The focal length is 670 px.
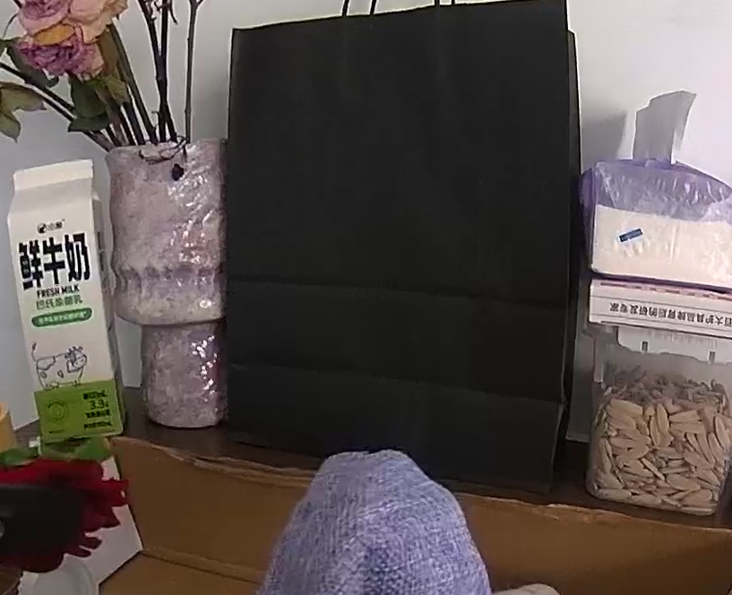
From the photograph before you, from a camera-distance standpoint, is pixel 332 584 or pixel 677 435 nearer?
pixel 332 584

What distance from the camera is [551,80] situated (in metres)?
0.384

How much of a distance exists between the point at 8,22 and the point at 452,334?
657mm

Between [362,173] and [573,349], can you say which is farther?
[362,173]

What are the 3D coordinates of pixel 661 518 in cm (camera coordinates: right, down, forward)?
(19.3, 13.2, 38.3)

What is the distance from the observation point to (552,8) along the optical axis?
374 millimetres

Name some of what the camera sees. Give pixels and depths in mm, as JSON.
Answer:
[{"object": "lilac woven cloth", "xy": [371, 558], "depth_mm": 131}, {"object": "open cardboard box", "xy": [638, 558], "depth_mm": 246}]

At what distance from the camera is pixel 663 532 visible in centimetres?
24.1

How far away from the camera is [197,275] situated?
0.510m

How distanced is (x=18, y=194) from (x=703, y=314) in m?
0.499

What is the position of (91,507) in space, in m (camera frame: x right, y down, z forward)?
(-0.077, 0.056, 0.168)

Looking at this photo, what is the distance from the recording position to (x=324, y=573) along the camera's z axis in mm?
125

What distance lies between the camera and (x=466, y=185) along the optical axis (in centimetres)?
42.2

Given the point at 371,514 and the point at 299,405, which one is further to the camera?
the point at 299,405

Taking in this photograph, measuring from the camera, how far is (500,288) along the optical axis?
16.52 inches

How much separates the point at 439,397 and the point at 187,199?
241 millimetres

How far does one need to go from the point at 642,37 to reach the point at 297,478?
16.35 inches

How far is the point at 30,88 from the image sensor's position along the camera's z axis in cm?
49.6
